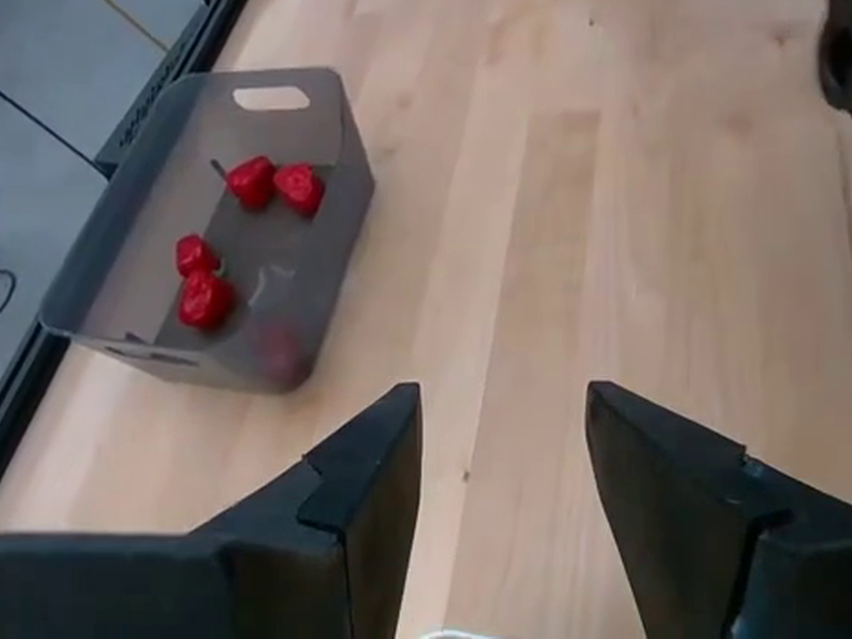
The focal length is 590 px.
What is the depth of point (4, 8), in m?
2.673
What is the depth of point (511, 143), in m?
0.406
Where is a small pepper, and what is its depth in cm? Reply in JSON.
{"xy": [210, 294], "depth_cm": 37.3}
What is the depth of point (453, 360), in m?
0.338
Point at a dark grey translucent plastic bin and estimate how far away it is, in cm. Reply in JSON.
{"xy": [108, 307], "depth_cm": 35.9}
